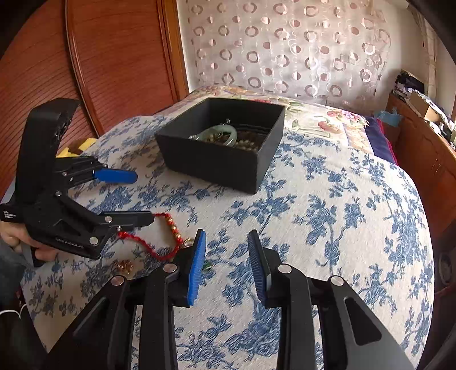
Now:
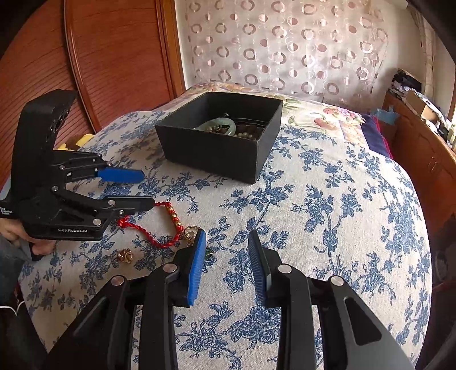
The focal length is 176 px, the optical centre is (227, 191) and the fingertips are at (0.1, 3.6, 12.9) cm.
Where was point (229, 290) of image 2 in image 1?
[228, 304]
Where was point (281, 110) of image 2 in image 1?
[284, 115]
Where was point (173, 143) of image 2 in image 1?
[173, 153]
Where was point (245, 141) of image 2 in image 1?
[246, 152]
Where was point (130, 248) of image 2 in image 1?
[130, 259]
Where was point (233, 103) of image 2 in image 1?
[235, 108]
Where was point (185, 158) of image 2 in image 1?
[185, 167]
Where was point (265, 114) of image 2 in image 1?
[267, 120]
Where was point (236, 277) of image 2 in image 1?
[235, 291]
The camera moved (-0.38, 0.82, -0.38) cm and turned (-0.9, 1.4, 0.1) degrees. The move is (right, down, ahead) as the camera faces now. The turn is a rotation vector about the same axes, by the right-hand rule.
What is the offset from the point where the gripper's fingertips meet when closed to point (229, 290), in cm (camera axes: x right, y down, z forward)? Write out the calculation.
In image 1: (228, 304)
Lens distortion: too large to triangulate
Estimated depth ≈ 12.1 cm
Right of the camera ≈ 0.2 cm
Down from the camera ≈ 7.7 cm
From the fingertips = (right, down, depth) − fingertips = (0.2, 7.7, 12.1) − (0.1, 3.6, 12.9) = (0.1, 4.1, -0.8) cm
Between the fingers? no
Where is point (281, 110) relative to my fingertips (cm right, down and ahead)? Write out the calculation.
In image 1: (284, 115)
Lens distortion: too large to triangulate
Estimated depth ≈ 22.0 cm
Right of the camera ≈ 7.7 cm
Down from the camera ≈ -11.6 cm
From the fingertips = (right, down, depth) − fingertips = (7.7, -11.6, 22.0) − (0.1, 3.6, 12.9) = (7.6, -15.2, 9.1) cm
Between the fingers? no
